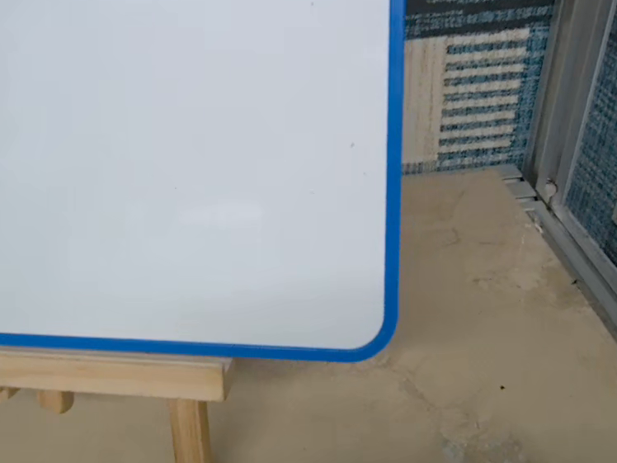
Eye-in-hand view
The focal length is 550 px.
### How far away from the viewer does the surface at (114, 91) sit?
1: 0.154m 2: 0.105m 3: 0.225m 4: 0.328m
3: 0.225m

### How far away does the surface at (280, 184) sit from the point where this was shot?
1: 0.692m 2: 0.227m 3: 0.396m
2: 0.227m

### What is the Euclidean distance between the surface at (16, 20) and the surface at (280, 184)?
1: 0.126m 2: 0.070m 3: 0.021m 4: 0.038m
1: 0.126m

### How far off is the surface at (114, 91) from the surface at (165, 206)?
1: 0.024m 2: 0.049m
2: 0.049m

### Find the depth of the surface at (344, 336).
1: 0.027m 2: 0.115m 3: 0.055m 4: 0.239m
4: 0.239m

